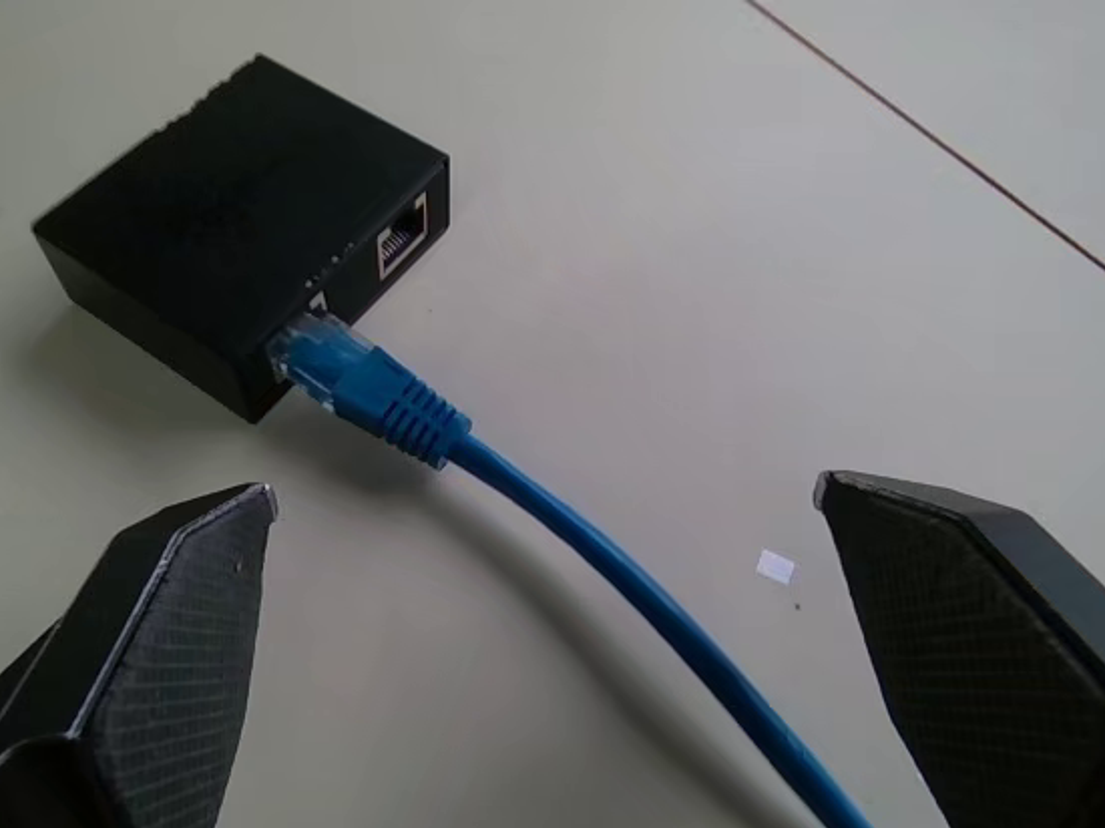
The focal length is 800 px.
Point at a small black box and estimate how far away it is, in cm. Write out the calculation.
Position in the image: (276, 201)
Endpoints: (131, 336), (356, 109)
Size in pixels = √((356 - 131)² + (336 - 109)²) = 320 px
Real size ≈ 6.6 cm
Distance = focal length · real size / size in pixels = 800 · 6.6 / 320 = 16.5 cm
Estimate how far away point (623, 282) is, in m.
0.174
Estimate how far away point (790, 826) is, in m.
0.126
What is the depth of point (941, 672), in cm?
7.7
